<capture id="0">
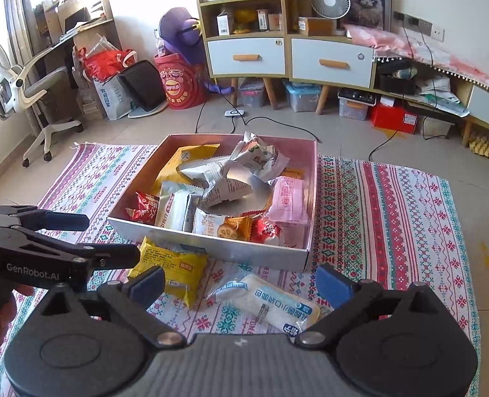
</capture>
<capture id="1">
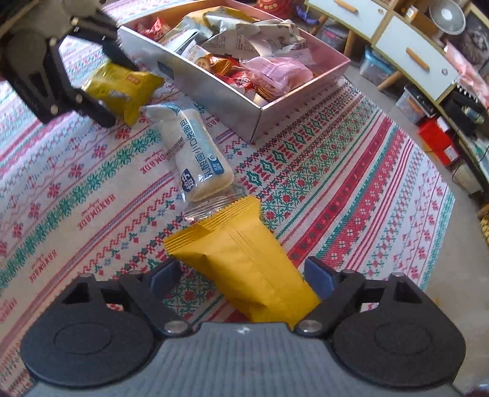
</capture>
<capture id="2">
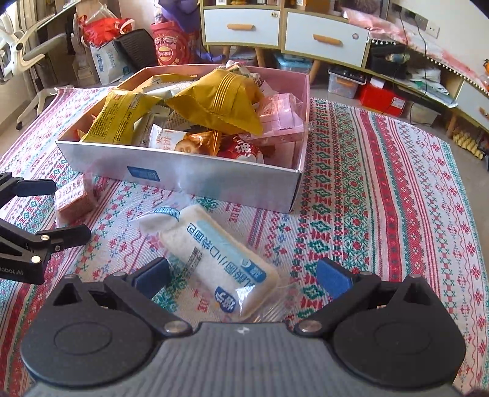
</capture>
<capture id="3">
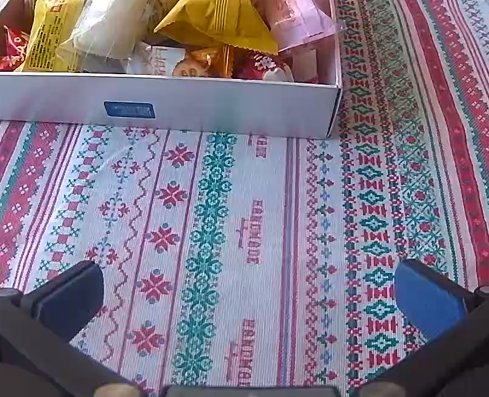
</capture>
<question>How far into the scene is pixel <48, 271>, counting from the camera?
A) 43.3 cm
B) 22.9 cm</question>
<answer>B)</answer>
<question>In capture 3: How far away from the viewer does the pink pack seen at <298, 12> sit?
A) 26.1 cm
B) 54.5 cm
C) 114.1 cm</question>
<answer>A)</answer>
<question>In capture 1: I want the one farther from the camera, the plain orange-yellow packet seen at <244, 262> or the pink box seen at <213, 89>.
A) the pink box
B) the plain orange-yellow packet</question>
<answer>A)</answer>
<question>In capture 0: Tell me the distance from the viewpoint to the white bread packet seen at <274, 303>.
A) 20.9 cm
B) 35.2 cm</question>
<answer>A)</answer>
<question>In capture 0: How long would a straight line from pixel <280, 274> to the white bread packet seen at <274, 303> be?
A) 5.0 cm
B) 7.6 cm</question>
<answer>A)</answer>
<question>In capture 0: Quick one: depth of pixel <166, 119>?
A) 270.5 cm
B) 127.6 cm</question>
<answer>B)</answer>
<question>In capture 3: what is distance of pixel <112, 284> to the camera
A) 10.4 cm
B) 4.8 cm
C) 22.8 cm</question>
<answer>C)</answer>
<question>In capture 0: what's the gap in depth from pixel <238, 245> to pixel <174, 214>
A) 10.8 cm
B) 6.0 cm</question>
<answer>B)</answer>
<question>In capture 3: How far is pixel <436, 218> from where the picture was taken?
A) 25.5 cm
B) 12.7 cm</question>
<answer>A)</answer>
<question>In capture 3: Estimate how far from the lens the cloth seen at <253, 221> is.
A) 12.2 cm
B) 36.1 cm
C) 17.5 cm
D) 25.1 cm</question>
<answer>D)</answer>
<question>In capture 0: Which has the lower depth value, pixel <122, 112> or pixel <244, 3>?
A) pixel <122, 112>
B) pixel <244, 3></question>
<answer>B)</answer>
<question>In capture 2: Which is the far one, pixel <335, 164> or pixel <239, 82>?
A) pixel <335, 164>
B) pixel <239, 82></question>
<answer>A)</answer>
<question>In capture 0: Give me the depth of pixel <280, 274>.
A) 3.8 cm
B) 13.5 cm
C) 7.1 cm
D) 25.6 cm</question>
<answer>D)</answer>
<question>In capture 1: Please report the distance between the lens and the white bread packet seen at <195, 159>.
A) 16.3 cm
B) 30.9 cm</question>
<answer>A)</answer>
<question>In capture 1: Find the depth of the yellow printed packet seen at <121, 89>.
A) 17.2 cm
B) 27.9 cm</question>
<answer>A)</answer>
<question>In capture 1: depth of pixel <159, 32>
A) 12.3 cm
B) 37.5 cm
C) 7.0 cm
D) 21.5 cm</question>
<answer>D)</answer>
